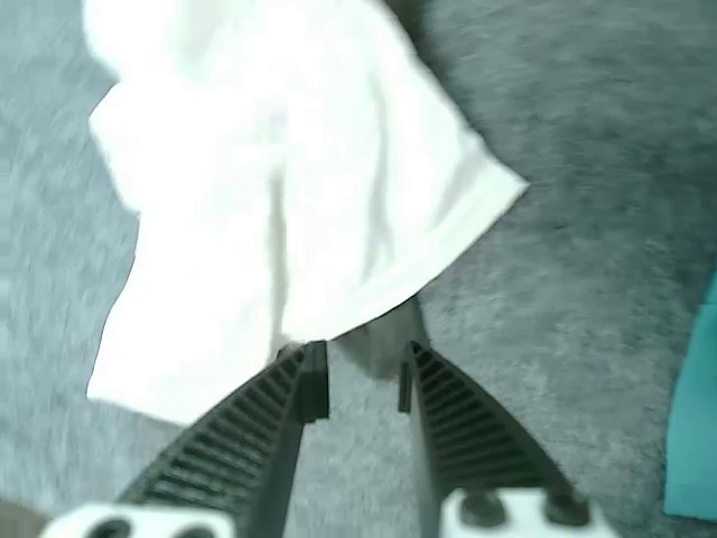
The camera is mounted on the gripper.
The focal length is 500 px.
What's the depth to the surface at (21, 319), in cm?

31

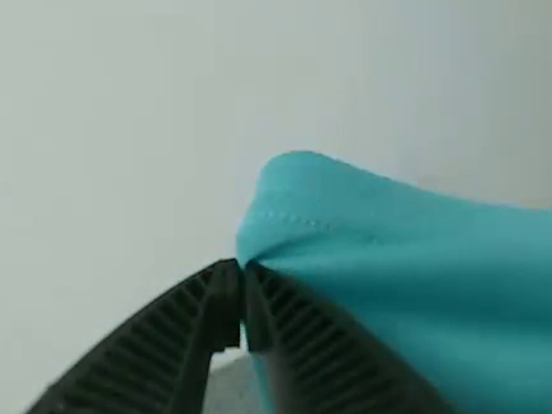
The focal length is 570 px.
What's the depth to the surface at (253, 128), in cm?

52

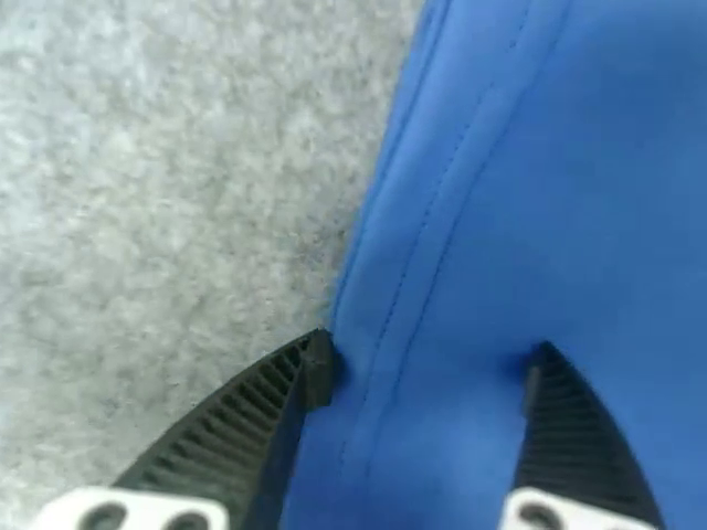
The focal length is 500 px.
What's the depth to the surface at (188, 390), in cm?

13

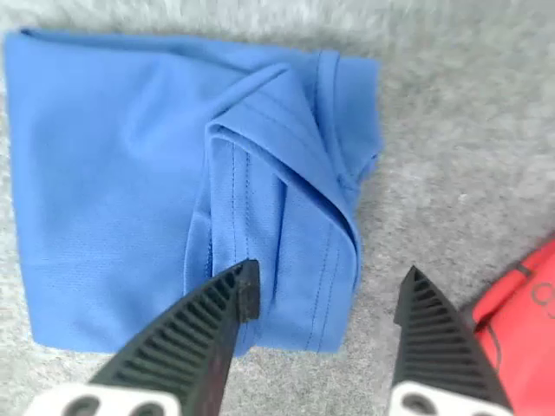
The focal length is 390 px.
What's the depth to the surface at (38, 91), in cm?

18

